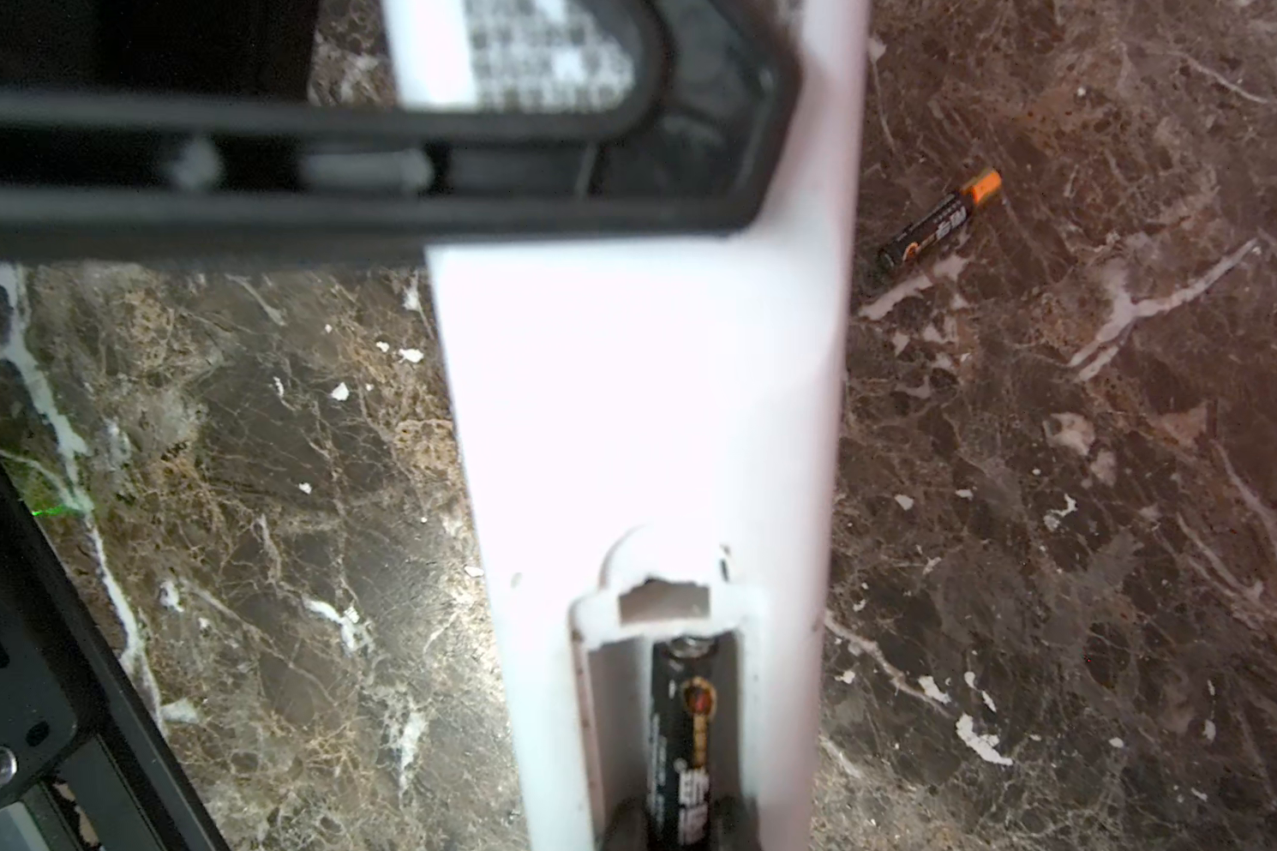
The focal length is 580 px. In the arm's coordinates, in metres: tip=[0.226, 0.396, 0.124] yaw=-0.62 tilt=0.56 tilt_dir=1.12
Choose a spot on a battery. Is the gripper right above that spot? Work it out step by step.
Battery: at (684, 660)
Going straight down, the gripper lands at: (668, 833)
Gap right in the picture ≈ 0.004 m
Gap up in the picture ≈ 0.027 m
Picture right, in the arm's axes = (cos(yaw), sin(yaw)) = (cos(-0.62), sin(-0.62)) = (0.814, -0.581)
Picture up, in the arm's axes = (-sin(yaw), cos(yaw)) = (0.581, 0.814)
Move = gap right × picture right + gap up × picture up = 0.004 × (0.814, -0.581) + 0.027 × (0.581, 0.814) = (0.019, 0.020) m
New position = tip + move = (0.226, 0.396) + (0.019, 0.020) = (0.245, 0.416) m
Distance to move = √(0.019² + 0.020²) = 0.028 m
Lined up (within 0.02 m)? 0.028 ≥ 0.02, so no
